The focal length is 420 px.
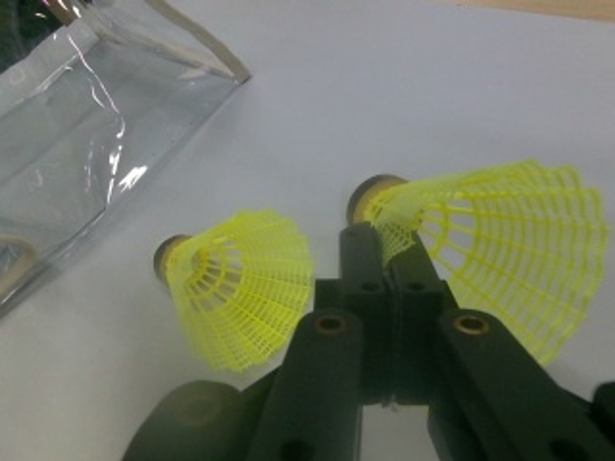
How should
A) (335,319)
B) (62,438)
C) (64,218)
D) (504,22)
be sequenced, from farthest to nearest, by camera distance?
1. (64,218)
2. (504,22)
3. (62,438)
4. (335,319)

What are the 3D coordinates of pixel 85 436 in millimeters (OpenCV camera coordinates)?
(-98, 92, 192)

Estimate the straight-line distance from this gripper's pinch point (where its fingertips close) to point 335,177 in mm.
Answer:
125

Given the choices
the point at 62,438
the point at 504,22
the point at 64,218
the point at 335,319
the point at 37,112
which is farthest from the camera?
the point at 37,112

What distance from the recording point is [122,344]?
21.3cm

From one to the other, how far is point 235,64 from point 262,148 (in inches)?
2.97

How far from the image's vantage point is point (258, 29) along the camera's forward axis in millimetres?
339

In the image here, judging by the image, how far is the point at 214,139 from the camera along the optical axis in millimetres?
281

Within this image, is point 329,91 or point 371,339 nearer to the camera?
point 371,339

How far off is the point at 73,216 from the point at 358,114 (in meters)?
0.192

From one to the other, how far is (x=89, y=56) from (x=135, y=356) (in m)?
0.312

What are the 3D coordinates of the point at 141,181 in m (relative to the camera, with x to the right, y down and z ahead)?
(-0.107, -0.032, 0.278)

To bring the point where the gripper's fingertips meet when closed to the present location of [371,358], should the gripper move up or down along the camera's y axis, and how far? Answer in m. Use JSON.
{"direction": "down", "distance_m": 0.019}

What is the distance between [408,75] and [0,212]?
0.956 feet

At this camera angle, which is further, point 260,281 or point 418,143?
point 418,143

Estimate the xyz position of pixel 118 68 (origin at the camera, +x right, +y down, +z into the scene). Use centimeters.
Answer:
(-16.1, -13.9, 36.7)

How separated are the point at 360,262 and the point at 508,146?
0.155 metres

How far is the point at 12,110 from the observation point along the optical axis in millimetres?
383

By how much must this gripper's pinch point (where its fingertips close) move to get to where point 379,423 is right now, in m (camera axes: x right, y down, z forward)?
(0.011, 0.068, 0.046)

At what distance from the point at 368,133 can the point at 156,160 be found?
142 mm

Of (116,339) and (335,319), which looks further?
(116,339)

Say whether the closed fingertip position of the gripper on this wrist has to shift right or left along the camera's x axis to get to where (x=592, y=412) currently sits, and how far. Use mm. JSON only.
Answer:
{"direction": "right", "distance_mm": 22}

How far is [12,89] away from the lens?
1.332 feet

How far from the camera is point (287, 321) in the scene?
0.190 metres

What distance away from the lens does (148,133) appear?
303 millimetres

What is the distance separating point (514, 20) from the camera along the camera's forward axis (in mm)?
255

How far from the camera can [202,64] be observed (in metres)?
0.319
